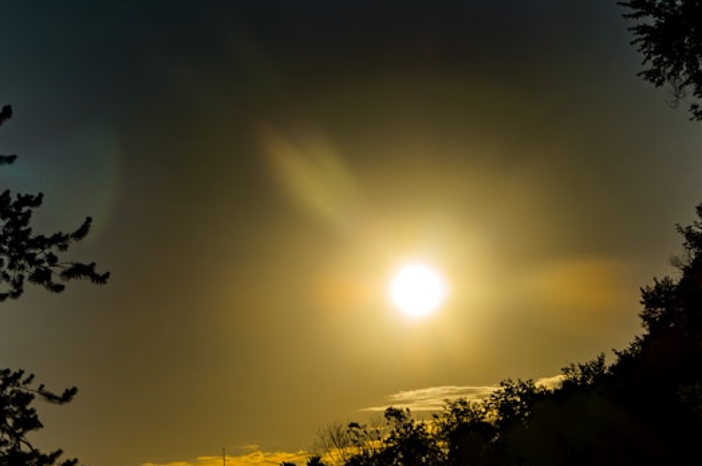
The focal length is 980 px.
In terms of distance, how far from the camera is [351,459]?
72.9 metres

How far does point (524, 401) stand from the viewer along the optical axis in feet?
210

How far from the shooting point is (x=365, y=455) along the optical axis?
7290 centimetres

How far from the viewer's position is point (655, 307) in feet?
176

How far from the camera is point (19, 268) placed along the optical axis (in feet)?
51.8

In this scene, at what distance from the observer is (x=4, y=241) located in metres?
15.7
